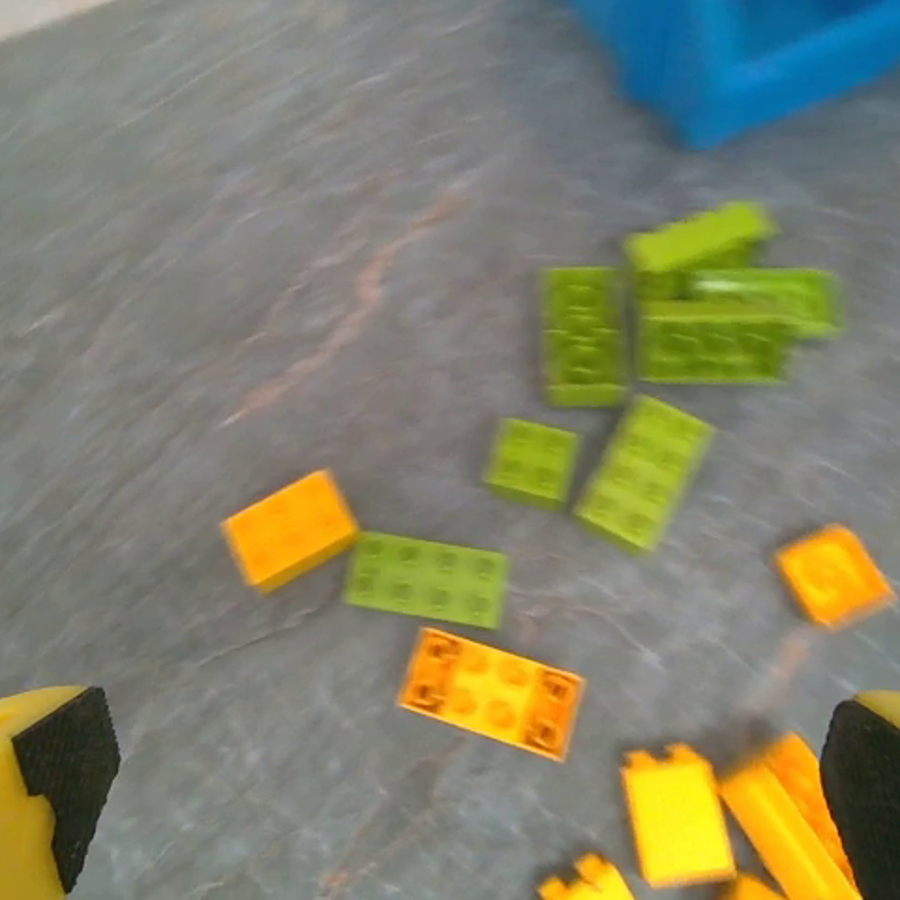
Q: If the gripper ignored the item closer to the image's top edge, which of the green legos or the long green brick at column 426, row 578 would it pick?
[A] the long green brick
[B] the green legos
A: A
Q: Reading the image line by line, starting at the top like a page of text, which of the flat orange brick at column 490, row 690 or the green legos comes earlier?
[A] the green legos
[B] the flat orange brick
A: A
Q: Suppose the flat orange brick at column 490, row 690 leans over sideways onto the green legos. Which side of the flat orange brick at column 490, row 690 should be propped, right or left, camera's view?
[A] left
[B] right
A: B
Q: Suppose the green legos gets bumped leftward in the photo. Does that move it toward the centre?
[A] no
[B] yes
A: B
